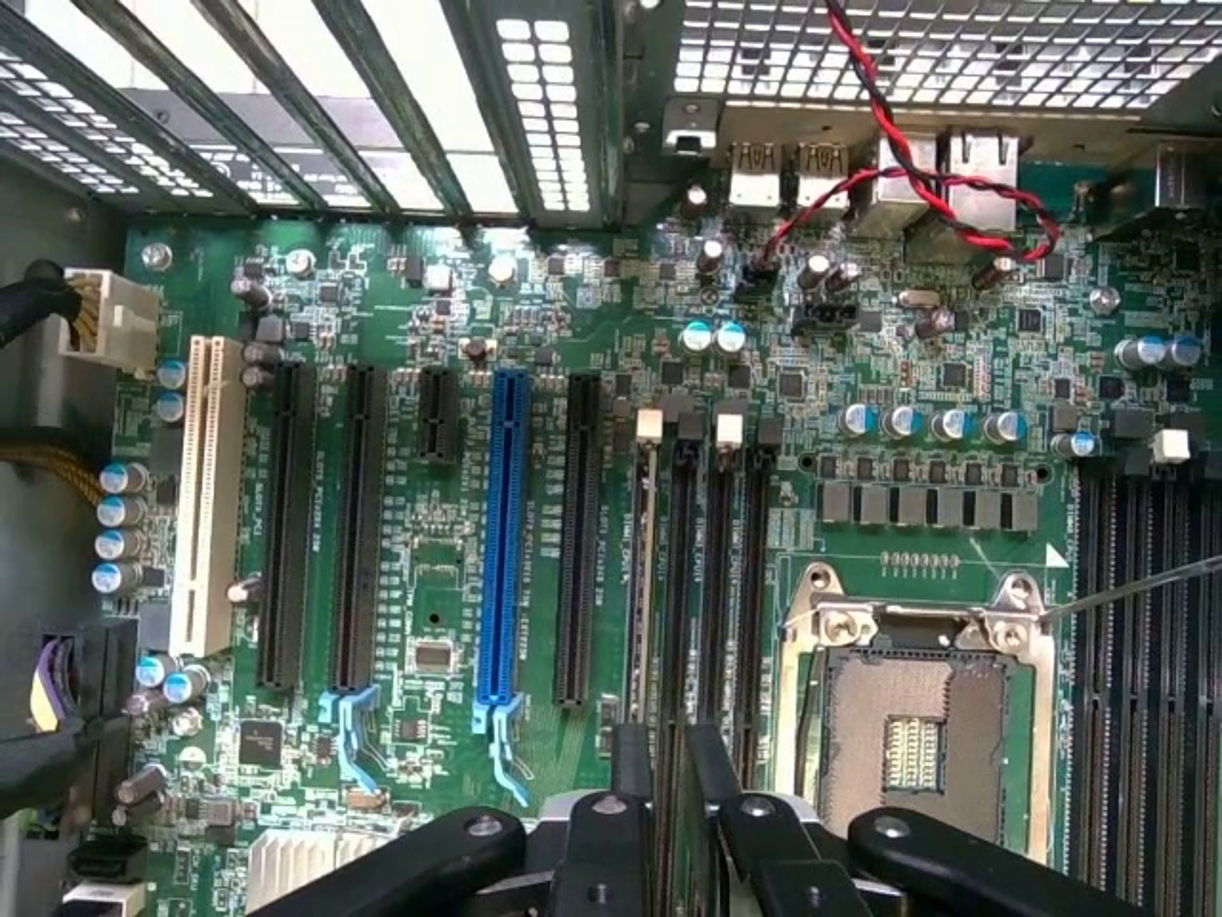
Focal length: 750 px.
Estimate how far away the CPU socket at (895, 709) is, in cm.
21.1
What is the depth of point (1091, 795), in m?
0.206
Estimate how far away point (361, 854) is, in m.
0.204
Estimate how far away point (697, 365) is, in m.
0.214
